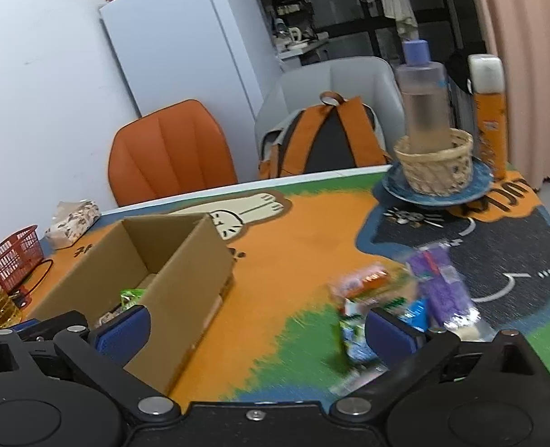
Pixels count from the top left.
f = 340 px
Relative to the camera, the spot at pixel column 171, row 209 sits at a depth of 70 cm.
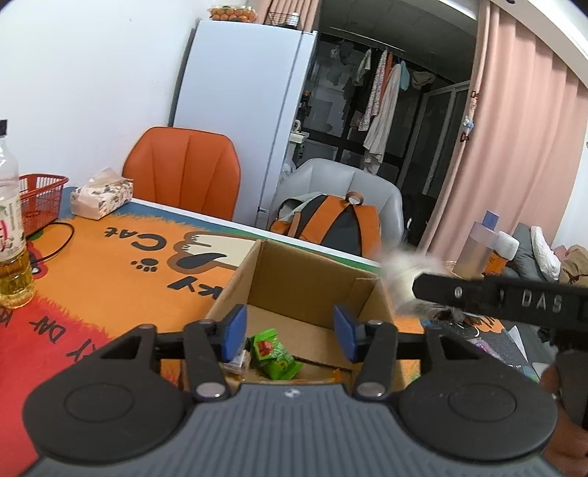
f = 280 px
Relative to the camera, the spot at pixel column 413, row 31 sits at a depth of 180 cm.
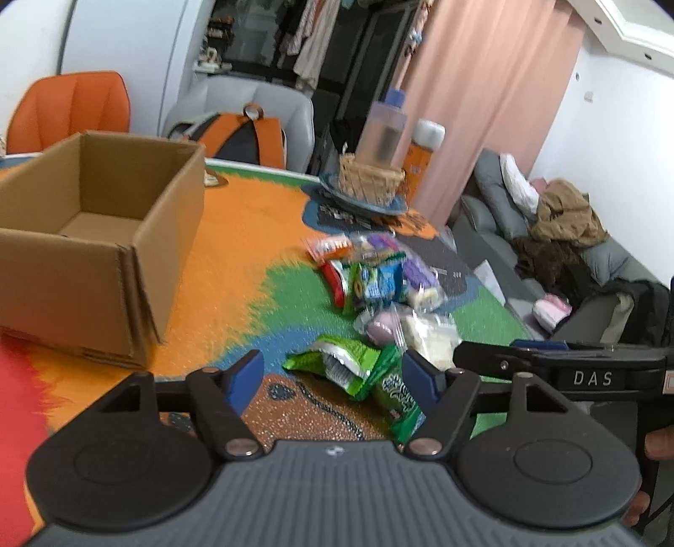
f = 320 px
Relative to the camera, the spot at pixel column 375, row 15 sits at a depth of 233 cm.
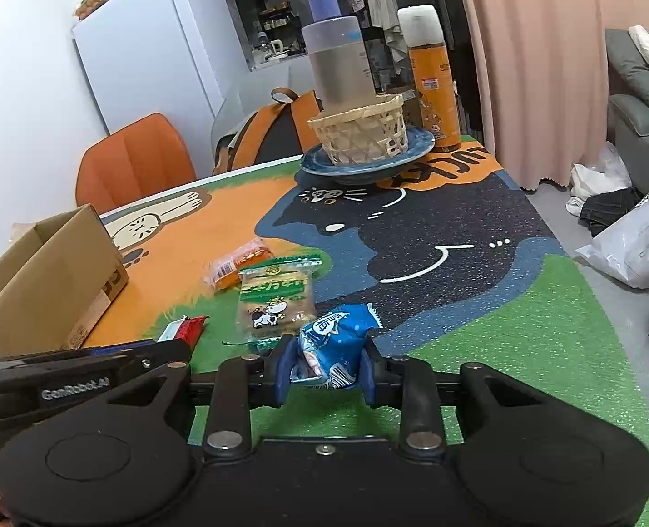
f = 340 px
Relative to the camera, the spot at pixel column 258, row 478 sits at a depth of 5 cm.
